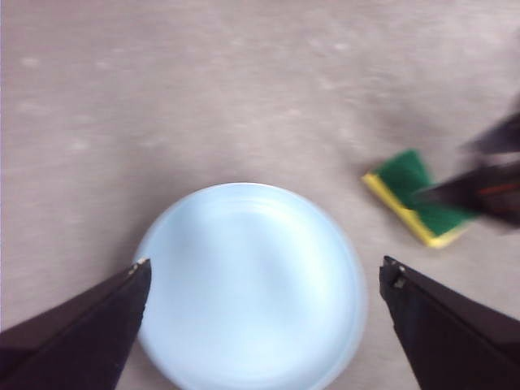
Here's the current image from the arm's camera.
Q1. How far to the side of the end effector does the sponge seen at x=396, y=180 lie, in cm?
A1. Right 14.3 cm.

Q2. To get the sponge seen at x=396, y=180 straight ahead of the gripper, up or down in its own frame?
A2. Down.

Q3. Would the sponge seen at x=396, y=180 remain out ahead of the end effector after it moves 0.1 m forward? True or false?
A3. True.

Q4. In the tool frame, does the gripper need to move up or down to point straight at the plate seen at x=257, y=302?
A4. Down.

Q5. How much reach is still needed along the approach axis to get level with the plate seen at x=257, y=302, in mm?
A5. About 169 mm.

